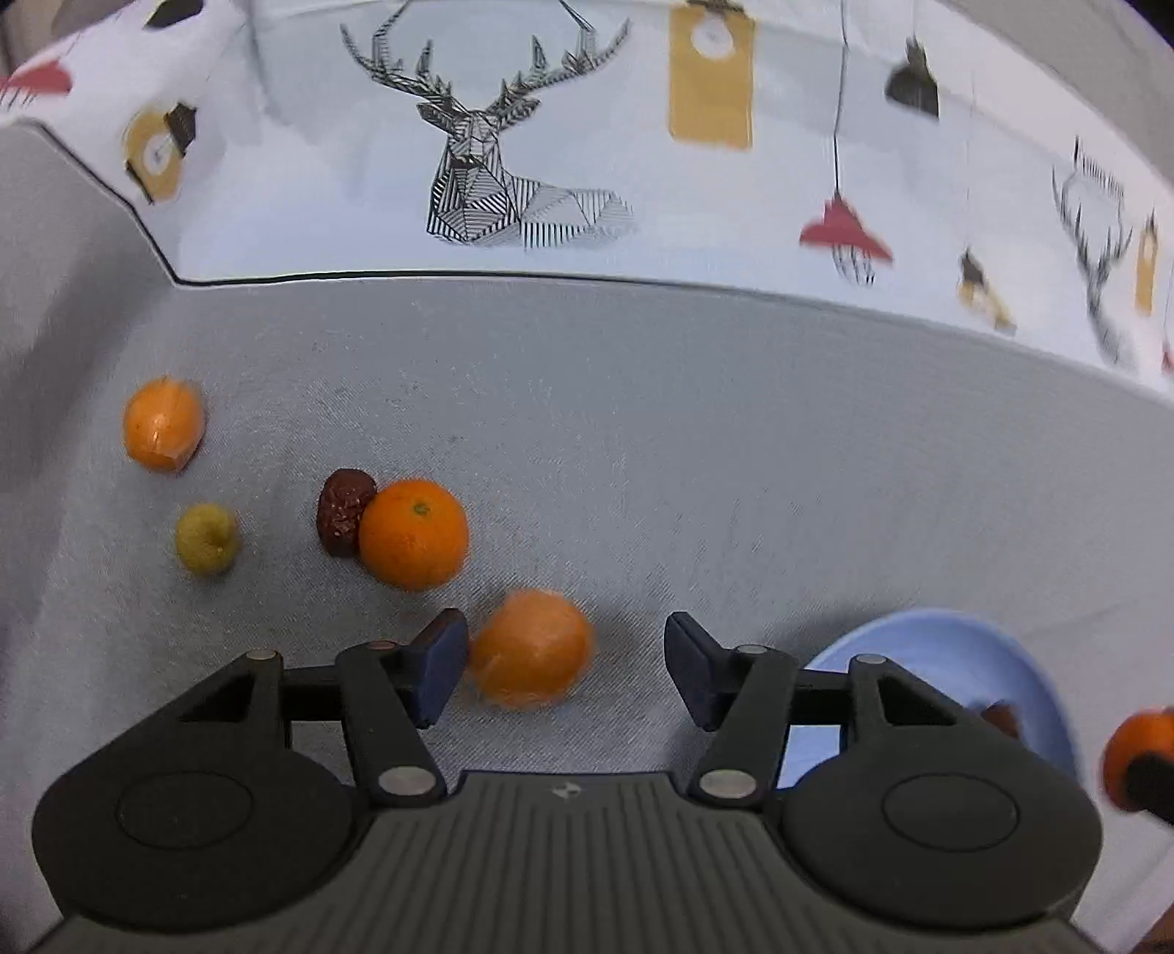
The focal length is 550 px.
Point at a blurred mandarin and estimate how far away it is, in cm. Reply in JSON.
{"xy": [529, 646], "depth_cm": 14.5}
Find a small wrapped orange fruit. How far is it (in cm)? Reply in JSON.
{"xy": [162, 431], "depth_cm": 17.6}
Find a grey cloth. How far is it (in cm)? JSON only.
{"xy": [696, 453], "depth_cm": 22.7}
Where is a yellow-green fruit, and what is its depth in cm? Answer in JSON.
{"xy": [207, 537], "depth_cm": 16.4}
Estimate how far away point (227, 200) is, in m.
0.259
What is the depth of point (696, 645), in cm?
11.3
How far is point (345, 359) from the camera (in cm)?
23.2
